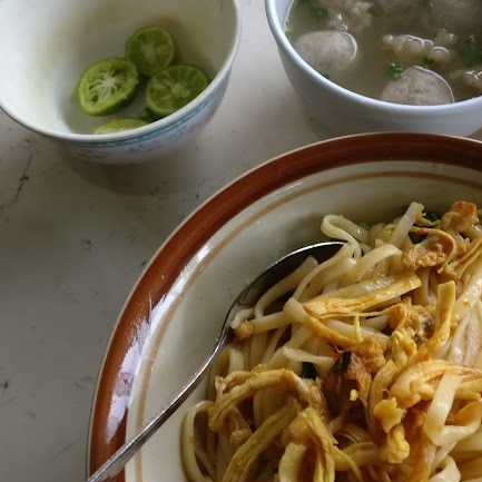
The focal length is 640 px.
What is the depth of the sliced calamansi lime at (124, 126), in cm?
27.3
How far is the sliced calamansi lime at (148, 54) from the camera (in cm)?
30.4
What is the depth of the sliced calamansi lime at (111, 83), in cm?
29.3
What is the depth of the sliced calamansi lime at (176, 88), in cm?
28.6
